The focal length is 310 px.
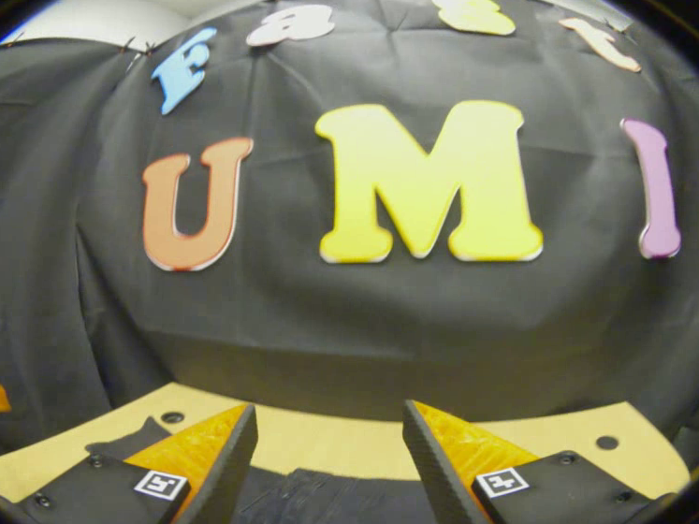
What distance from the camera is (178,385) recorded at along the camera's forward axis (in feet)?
2.09

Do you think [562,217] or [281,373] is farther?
[281,373]

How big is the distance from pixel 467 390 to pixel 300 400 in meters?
0.32

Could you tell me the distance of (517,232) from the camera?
0.42 meters

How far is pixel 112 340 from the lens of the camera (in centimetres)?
55.3

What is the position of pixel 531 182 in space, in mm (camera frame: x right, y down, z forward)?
(297, -151, 410)

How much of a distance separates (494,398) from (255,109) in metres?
0.78

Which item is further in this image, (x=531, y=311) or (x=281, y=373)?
(x=281, y=373)

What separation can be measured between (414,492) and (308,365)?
1.020ft

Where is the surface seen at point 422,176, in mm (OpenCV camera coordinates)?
(116, -154, 450)

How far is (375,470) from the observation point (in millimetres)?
356

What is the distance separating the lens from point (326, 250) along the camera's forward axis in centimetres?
48.6

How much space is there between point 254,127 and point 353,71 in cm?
23.1

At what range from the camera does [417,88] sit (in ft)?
1.48

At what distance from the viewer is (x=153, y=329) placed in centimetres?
55.8

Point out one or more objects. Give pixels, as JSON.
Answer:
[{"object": "jeans", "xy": [335, 522]}]

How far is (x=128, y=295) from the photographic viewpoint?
0.55 meters

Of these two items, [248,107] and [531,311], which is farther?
[248,107]
